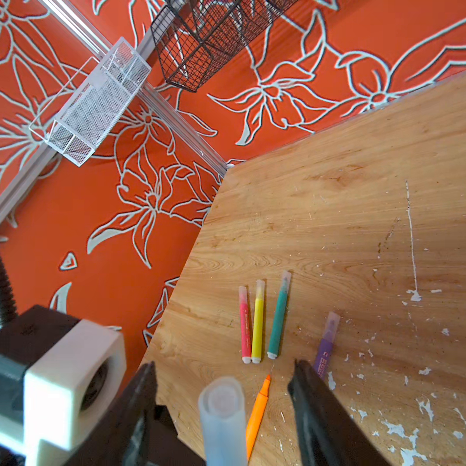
Q1. In a 1x2 grid whose cells are indexed by decreasing x, which cell contains the purple pen seen at <327, 343>, column 0 or column 1?
A1. Column 0

Q2. If you scanned the image starting at its left edge, which would you reach last, the purple pen seen at <327, 343> or the red-pink pen seen at <244, 322>?
A2. The purple pen

